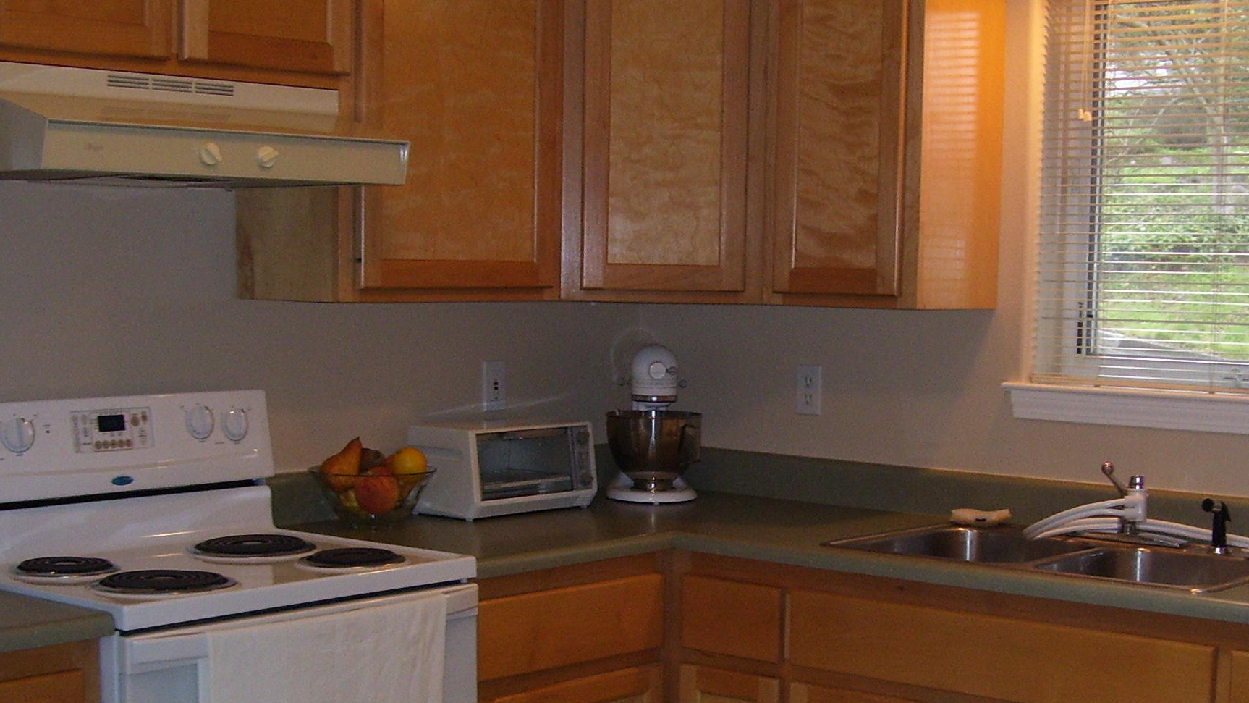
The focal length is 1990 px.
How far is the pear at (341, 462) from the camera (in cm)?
406.0
